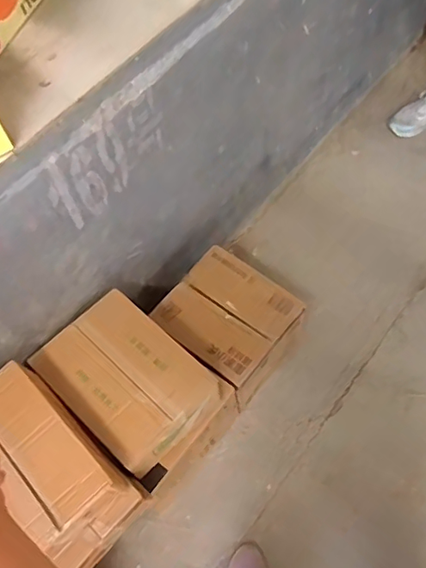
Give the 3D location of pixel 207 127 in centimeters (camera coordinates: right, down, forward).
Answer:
(-1.1, -37.0, 127.6)

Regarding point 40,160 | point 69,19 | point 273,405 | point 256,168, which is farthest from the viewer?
point 256,168

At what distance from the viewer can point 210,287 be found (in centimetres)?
138.6

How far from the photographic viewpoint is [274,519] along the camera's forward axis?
130.1 centimetres

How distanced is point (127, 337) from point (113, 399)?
0.14 meters

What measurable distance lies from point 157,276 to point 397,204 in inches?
34.30

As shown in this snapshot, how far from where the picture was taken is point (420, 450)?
1370 mm

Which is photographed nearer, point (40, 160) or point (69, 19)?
point (40, 160)

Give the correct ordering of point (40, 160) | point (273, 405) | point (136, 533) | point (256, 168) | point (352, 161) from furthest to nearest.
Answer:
point (352, 161) → point (256, 168) → point (273, 405) → point (136, 533) → point (40, 160)

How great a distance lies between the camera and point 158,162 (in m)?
1.18

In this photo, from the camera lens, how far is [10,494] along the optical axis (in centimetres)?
92.2

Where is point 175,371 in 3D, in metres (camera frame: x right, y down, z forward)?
(-0.080, 0.190, 1.123)

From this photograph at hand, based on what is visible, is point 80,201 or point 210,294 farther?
point 210,294

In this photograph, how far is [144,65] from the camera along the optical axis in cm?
97.3

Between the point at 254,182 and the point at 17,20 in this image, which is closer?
the point at 17,20

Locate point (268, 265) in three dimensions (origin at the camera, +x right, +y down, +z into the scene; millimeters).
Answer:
(181, -59, 1708)

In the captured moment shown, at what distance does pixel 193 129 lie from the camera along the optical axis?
4.024 feet

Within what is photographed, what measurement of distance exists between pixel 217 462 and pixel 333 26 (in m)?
1.27

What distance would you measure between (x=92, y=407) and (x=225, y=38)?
852mm

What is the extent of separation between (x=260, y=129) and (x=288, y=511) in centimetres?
102.6

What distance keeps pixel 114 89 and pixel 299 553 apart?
44.65 inches

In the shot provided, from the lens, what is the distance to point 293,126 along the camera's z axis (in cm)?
164.3

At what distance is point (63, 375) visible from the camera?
1.13m
